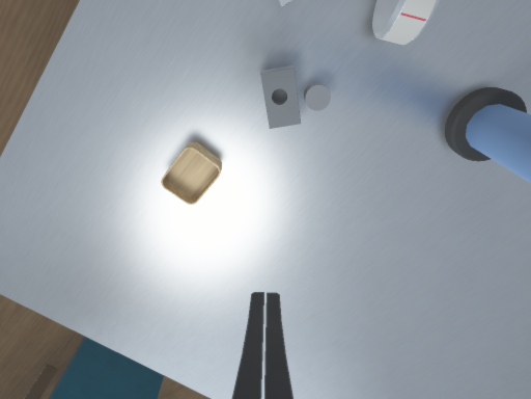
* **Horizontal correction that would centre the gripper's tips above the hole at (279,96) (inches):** 0.8
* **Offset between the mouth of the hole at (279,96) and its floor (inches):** 0.5
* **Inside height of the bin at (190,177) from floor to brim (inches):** 0.8
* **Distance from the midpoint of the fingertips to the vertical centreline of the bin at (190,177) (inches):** 5.3
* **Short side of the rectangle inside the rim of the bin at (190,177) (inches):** 2.1
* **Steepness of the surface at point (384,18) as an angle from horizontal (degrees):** 89
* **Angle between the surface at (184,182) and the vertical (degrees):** 89
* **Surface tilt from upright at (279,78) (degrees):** 90
